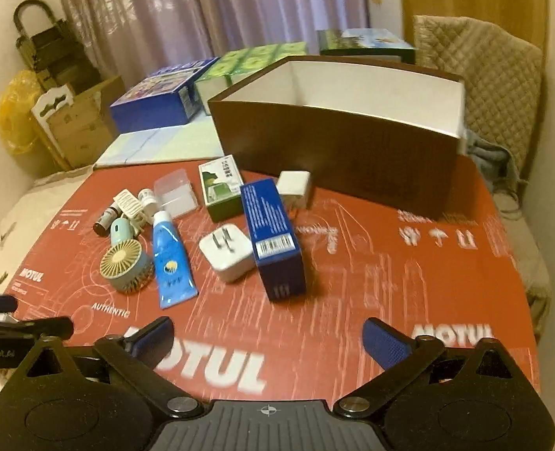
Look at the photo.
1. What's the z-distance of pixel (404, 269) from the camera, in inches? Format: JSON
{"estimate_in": 11.2}
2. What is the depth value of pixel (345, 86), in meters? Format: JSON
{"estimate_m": 0.507}
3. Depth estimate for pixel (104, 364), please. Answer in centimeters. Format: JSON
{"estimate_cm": 6.8}
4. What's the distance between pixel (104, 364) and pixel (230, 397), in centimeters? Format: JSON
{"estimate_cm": 18.7}
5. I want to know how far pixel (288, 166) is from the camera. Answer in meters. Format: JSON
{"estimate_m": 0.405}
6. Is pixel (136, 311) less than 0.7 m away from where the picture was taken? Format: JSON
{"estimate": true}
